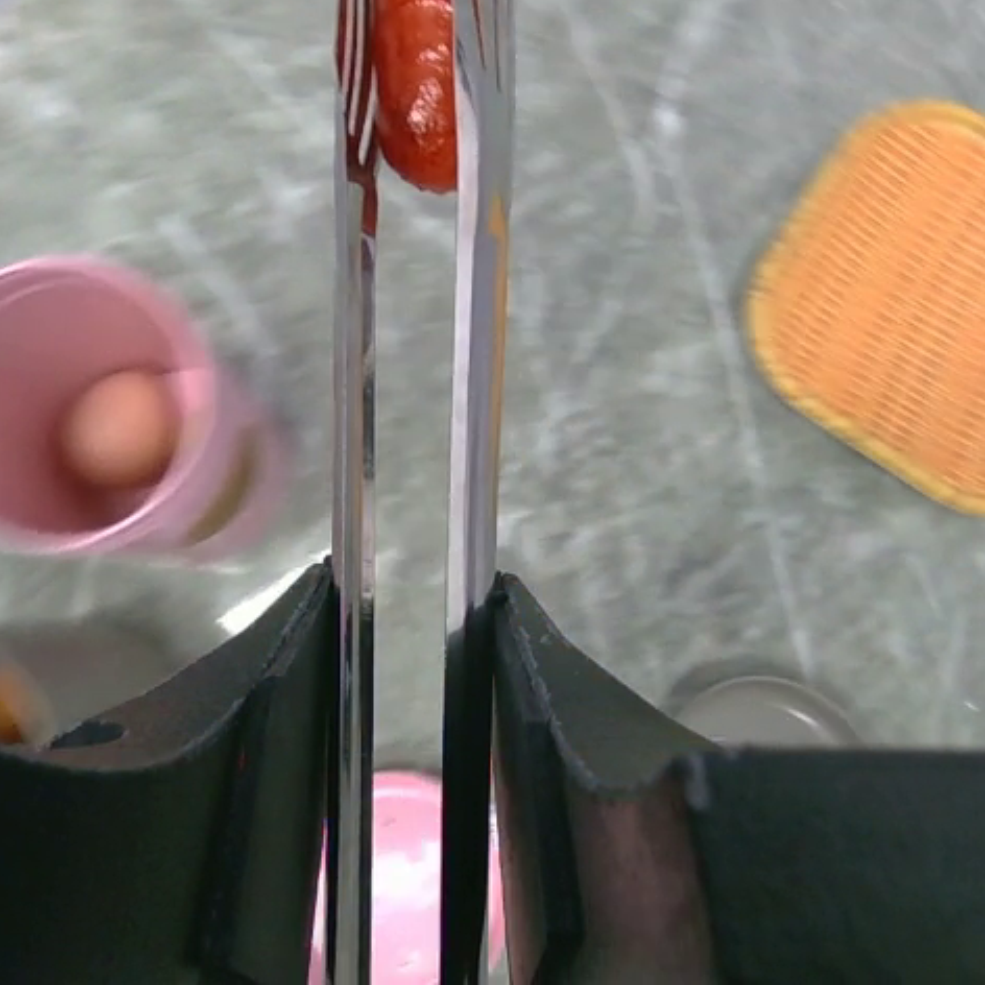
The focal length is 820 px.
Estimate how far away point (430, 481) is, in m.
0.438
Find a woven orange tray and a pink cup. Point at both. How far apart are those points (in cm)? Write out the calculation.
Woven orange tray: at (902, 326), depth: about 44.7 cm
Pink cup: at (11, 347), depth: about 31.3 cm
Difference in the image plane: about 42.0 cm
Depth difference = 44.7 - 31.3 = 13.4 cm
Straight-line distance = sqrt(difference in the image plane^2 + depth difference^2) = sqrt(42.0^2 + 13.4^2) = 44.1 cm
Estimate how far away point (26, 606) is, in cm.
42.5
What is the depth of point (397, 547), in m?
0.433
